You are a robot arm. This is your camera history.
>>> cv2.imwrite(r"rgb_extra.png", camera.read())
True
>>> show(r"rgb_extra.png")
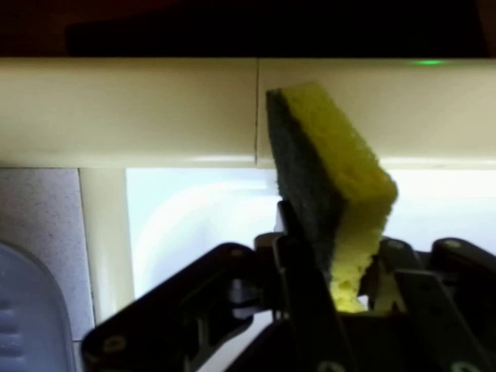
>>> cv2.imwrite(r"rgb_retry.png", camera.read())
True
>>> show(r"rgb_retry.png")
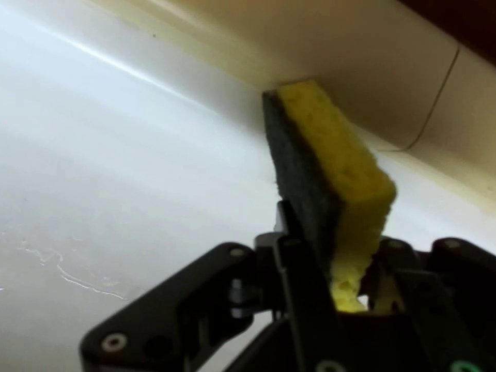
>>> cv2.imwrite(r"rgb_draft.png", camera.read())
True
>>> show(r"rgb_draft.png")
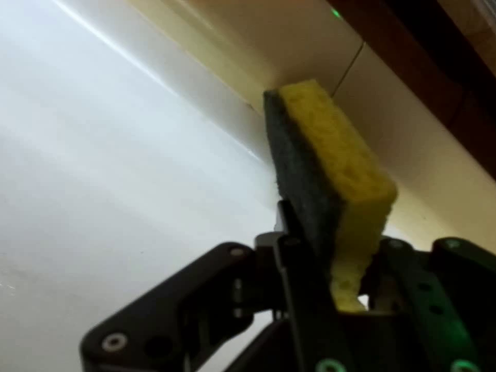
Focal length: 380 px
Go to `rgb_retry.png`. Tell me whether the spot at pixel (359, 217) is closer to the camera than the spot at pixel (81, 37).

Yes.

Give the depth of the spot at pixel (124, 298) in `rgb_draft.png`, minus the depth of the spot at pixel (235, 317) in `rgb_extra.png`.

0.21 m.

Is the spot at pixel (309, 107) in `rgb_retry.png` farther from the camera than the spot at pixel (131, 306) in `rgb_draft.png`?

Yes.

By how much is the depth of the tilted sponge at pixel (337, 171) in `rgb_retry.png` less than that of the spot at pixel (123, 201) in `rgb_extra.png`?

0.12 m.

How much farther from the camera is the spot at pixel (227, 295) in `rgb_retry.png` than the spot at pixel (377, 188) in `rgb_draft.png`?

0.02 m.

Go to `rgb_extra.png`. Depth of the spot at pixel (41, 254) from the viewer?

0.21 m.

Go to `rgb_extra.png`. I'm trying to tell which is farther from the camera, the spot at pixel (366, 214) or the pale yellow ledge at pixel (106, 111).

The pale yellow ledge at pixel (106, 111).

